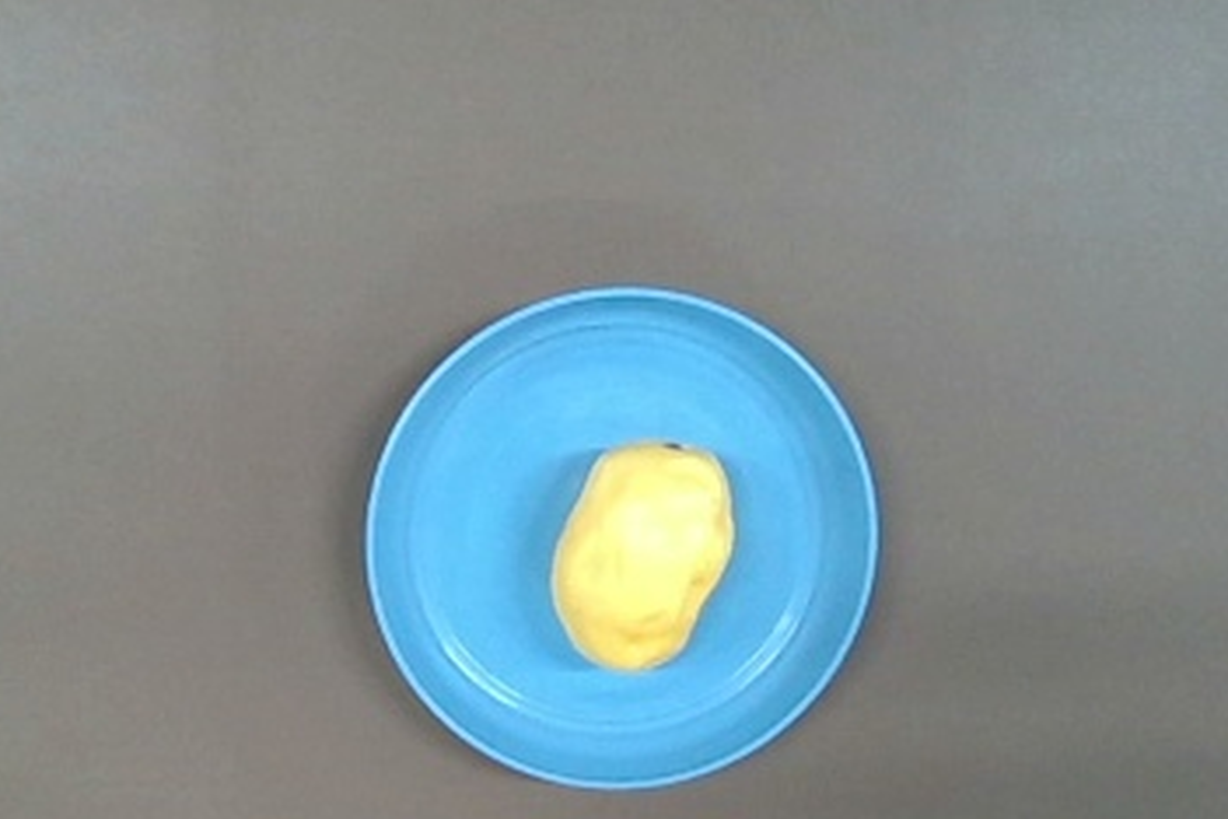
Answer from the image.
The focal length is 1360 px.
Could the robot's hand less easily wrap fully around the yellow potato than around the light-blue plate at <575, 376>?
Answer:
No.
If both sat the same distance from one lamp, which of the yellow potato or the light-blue plate at <575, 376> would cast the smaller shadow?
Answer:
The yellow potato.
